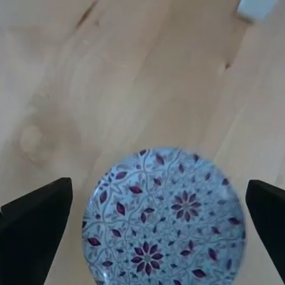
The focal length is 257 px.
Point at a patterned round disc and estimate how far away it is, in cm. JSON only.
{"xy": [164, 217], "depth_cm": 9.4}
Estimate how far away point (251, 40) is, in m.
0.17
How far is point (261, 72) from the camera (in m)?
0.16
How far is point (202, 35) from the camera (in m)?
0.16
